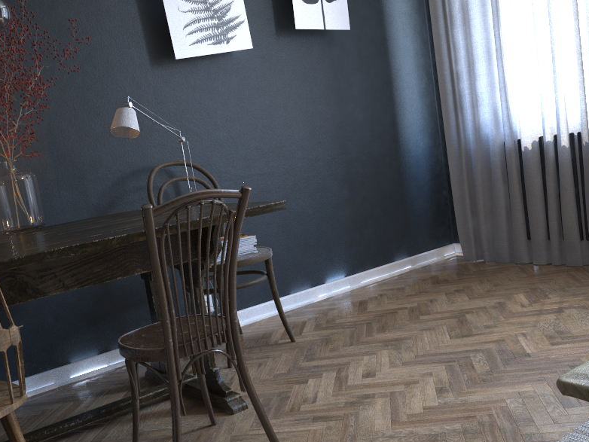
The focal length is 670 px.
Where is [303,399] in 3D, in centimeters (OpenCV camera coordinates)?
(3, 64, 238)

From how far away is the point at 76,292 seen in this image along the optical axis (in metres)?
3.05

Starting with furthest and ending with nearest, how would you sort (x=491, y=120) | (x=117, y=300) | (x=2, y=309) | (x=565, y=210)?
1. (x=491, y=120)
2. (x=565, y=210)
3. (x=117, y=300)
4. (x=2, y=309)

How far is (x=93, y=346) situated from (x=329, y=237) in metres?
1.53

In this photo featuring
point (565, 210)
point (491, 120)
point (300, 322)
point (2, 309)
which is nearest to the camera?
point (2, 309)

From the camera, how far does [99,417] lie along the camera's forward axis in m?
2.38

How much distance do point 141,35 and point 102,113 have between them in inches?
17.4

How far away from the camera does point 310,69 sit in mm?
3897

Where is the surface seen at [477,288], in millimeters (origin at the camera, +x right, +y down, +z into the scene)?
(988, 364, 3618)

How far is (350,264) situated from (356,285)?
0.42 ft

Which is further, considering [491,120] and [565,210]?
[491,120]

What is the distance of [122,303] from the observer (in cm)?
319

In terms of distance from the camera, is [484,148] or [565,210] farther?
[484,148]

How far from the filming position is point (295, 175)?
12.5 feet

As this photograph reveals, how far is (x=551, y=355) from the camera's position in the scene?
2.45m

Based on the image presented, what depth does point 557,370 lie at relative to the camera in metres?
2.30

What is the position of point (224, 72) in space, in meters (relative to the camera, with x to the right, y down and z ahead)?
(-0.37, -0.78, 3.55)

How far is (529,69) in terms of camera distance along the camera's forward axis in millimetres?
3801

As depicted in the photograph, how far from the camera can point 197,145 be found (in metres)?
3.44

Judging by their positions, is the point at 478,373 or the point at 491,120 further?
the point at 491,120

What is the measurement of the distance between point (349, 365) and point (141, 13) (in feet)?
6.39

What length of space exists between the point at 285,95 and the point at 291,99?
0.04 meters

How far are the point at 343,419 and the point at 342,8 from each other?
2560 mm
